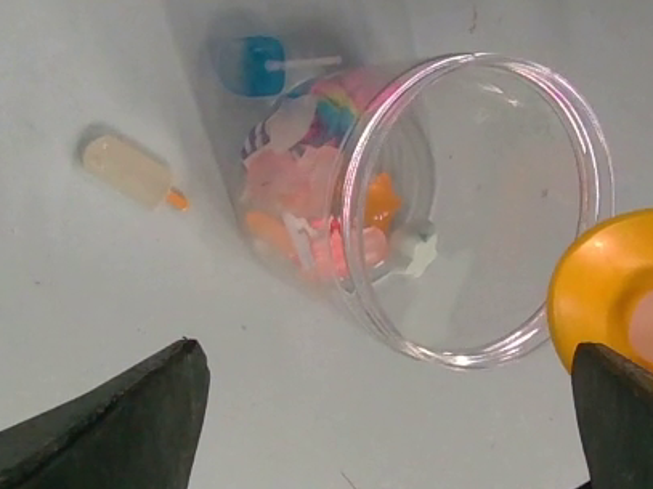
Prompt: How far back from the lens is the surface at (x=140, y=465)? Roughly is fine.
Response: Roughly 11 cm.

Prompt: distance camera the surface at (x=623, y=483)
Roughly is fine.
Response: It's 11 cm away.

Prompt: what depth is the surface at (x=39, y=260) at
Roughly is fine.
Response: About 23 cm.

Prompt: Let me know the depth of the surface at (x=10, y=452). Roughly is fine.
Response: 9 cm or so.

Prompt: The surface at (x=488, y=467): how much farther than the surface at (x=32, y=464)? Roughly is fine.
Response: Around 23 cm, I think.

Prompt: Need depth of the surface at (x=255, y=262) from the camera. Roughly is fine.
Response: That's 26 cm.

